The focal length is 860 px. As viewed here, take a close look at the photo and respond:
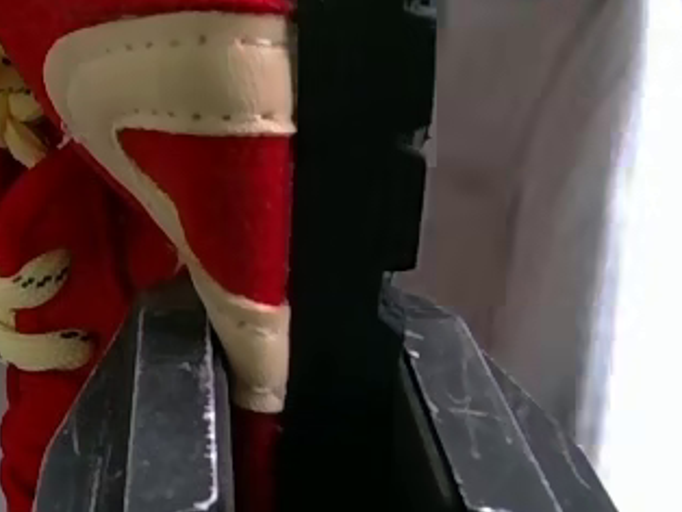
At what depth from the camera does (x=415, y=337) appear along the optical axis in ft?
0.256

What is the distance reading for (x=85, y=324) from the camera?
10.0cm

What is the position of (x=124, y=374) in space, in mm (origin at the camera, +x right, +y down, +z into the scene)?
(-17, 10, 68)

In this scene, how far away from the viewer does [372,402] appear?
0.239 ft

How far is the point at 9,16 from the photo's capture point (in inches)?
2.91

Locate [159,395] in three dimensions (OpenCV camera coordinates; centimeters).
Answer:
(-1.4, 1.1, 6.5)

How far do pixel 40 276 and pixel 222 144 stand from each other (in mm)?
43

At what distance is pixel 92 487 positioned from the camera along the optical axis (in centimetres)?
6.0

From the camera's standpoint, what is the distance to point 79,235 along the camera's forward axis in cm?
9.8

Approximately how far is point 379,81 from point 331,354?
2.2cm

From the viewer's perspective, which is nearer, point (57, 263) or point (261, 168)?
point (261, 168)

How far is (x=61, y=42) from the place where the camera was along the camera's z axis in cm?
6.9

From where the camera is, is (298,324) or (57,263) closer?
(298,324)

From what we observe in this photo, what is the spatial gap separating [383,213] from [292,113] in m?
0.011

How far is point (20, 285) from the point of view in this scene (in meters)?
0.097
